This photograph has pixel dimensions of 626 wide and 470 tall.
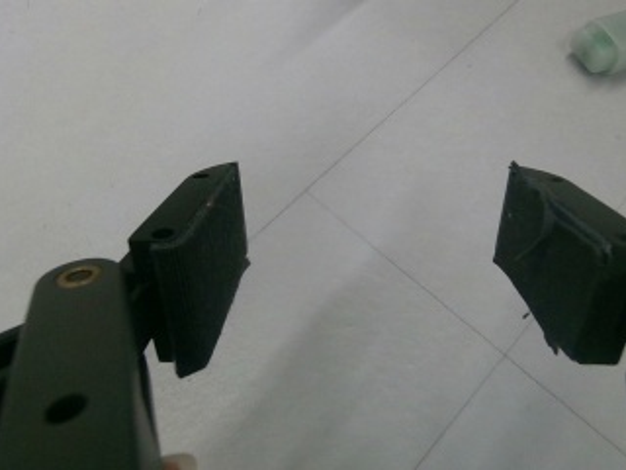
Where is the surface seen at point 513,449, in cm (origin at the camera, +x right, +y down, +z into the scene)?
(5.9, 6.3, 11.9)

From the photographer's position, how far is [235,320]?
0.151 m

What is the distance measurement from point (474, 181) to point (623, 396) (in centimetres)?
8.6

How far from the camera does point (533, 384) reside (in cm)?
12.6

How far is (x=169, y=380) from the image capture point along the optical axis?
0.474 feet

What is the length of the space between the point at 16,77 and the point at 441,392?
0.813 ft

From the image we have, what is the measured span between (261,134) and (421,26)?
3.71 inches

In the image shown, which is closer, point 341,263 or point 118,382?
point 118,382

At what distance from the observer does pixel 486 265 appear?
0.145 meters

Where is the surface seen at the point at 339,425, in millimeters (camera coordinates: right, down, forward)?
(8, 59, 130)

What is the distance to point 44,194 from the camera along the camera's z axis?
0.188m

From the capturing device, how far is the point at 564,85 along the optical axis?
0.173m

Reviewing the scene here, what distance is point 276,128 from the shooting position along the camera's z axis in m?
0.186

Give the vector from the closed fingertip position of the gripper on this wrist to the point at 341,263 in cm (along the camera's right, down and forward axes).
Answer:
(-0.2, 1.5, 4.7)

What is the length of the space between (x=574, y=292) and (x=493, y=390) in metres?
0.060

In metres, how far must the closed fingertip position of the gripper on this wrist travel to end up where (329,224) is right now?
0.055

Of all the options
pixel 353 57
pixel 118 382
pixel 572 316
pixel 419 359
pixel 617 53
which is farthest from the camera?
pixel 353 57

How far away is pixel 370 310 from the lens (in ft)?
0.474

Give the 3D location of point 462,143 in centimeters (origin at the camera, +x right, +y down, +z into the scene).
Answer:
(6.1, -3.7, 16.8)

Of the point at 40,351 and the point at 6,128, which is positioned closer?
the point at 40,351

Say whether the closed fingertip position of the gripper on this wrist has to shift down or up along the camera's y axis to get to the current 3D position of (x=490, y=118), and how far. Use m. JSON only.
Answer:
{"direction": "up", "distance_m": 0.044}

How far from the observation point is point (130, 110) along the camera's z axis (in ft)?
0.666

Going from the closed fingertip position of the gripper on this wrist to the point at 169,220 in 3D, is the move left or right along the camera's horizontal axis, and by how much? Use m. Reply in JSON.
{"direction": "left", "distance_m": 0.041}

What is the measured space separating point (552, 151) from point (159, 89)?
177mm

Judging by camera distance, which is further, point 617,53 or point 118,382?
point 617,53

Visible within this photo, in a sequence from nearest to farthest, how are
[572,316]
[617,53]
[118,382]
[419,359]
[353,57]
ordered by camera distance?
[118,382], [572,316], [419,359], [617,53], [353,57]

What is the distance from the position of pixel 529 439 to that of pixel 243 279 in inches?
4.16
